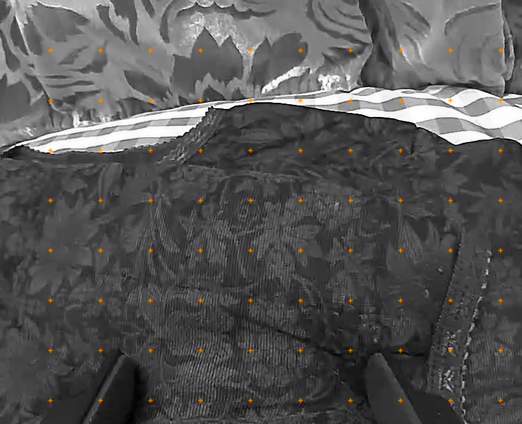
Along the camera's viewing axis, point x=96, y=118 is 36.4 centimetres out.
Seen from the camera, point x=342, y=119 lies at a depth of 19.4 centimetres.
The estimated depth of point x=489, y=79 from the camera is 24.3 centimetres.
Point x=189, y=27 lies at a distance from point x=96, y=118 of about 13.4 centimetres.
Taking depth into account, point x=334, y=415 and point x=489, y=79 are 24.7 centimetres apart.
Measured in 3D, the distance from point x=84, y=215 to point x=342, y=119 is 12.3 centimetres.
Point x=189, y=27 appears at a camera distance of 28.9 centimetres.
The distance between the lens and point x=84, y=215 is 14.4 centimetres.
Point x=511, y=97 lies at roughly 24.9 centimetres from the camera.
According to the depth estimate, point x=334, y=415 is 9.0 centimetres from the camera.
